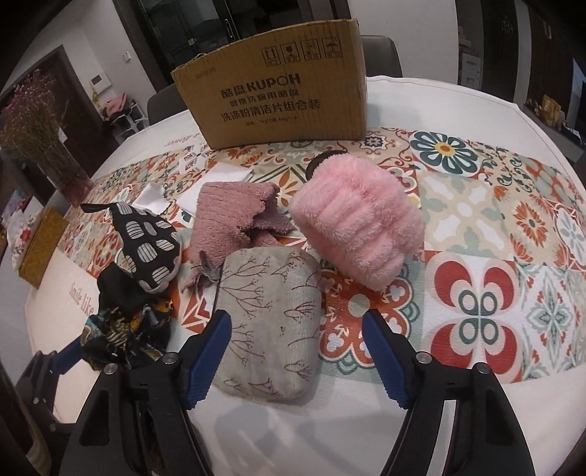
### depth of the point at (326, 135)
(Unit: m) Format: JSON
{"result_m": 0.246}

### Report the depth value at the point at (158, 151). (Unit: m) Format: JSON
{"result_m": 0.415}

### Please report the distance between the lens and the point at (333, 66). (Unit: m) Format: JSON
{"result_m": 0.163}

